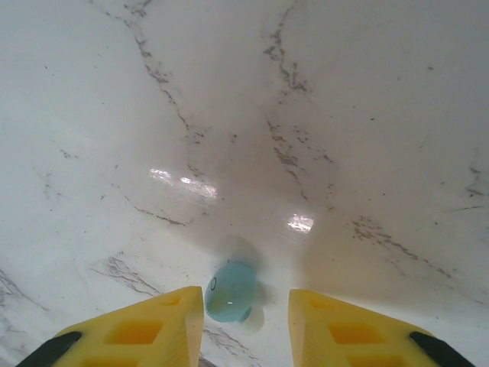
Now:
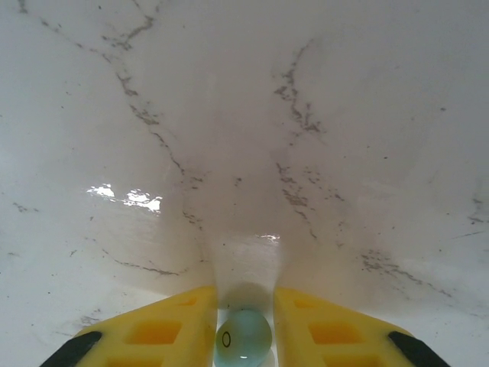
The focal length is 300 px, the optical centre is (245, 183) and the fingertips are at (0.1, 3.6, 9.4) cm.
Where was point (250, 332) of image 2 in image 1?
[238, 284]
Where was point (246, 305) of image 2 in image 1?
[240, 259]
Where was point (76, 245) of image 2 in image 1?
[105, 190]
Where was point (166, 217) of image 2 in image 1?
[174, 169]
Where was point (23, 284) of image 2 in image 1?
[67, 222]
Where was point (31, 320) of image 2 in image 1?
[73, 255]
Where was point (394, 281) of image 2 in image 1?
[387, 253]
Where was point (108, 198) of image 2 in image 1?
[128, 149]
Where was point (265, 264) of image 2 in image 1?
[260, 222]
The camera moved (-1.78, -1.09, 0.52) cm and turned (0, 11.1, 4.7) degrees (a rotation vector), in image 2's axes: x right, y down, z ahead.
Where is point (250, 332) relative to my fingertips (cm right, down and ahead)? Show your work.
Same point in image 1: (238, 284)
Lens distortion: small
With the camera's turn undone = (238, 284) rotated by (0, -11.1, -4.7) degrees = (188, 289)
Shift in x = 188 - 250 = -62 px
Pixels from centre = 188 - 245 = -57 px
Depth = (focal length * move right - pixels from centre * move ahead) / shift = (300 * (-1.78) - (-57) * 0.52) / (-62) = (-534 - (-29.64)) / (-62) = -504.36 / (-62) = 8.1 cm
Right of the camera = (x - centre x) * depth / focal length = (250 - 245) * 8.1 / 300 = 0.1 cm
Down from the camera = (y - centre y) * depth / focal length = (332 - 183) * 8.1 / 300 = 4.0 cm
From the fingertips = (right, down, depth) - fingertips = (0.1, 4.0, 8.1) - (0.1, 3.6, 9.4) = (0.0, 0.4, -1.3) cm
Between the fingers? yes
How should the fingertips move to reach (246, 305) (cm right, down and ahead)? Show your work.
Same point in image 1: (240, 259)
Lens distortion: small
With the camera's turn undone = (240, 259) rotated by (0, -11.1, -4.7) degrees = (187, 263)
Shift in x = 187 - 246 = -59 px
Pixels from centre = 187 - 245 = -58 px
Depth = (focal length * move right - pixels from centre * move ahead) / shift = (300 * (-1.78) - (-58) * 0.52) / (-59) = (-534 - (-30.16)) / (-59) = -503.84 / (-59) = 8.5 cm
Right of the camera = (x - centre x) * depth / focal length = (246 - 245) * 8.5 / 300 = 0.0 cm
Down from the camera = (y - centre y) * depth / focal length = (305 - 183) * 8.5 / 300 = 3.5 cm
From the fingertips = (right, down, depth) - fingertips = (0.0, 3.5, 8.5) - (0.1, 3.6, 9.4) = (-0.1, -0.1, -0.9) cm
Between the fingers? yes
